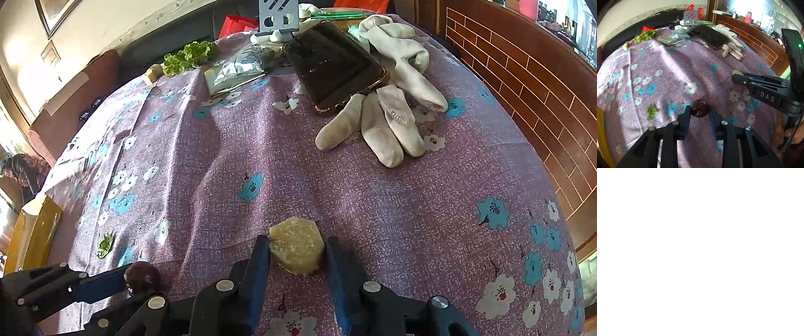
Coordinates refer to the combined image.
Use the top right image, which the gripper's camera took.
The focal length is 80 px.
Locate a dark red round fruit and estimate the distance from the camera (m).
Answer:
[699,108], 0.107 m

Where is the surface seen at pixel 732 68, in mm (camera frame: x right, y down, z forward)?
(84, -49, 190)

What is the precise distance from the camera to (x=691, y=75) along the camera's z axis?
0.162 meters

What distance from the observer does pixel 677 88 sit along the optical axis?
14.9cm

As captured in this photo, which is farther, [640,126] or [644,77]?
[644,77]

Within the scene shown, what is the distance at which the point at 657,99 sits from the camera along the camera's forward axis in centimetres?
13.3

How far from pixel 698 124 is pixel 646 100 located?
107mm

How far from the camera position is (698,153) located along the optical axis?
8.8cm

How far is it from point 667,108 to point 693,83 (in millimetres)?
68

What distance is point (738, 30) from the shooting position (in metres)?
0.682

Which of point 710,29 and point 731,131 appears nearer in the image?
point 731,131

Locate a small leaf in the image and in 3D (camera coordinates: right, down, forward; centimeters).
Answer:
(652,112), at (-8.6, 4.5, 11.9)

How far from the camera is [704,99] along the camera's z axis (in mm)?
139

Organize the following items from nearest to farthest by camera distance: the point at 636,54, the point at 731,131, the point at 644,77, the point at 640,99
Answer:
the point at 731,131, the point at 640,99, the point at 644,77, the point at 636,54

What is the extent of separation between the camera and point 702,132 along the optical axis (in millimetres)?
109

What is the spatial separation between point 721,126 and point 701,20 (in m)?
1.682

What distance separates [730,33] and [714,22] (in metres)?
1.163

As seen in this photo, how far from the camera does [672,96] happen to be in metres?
0.140

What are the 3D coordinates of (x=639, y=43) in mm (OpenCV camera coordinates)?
(-313, -226, 273)
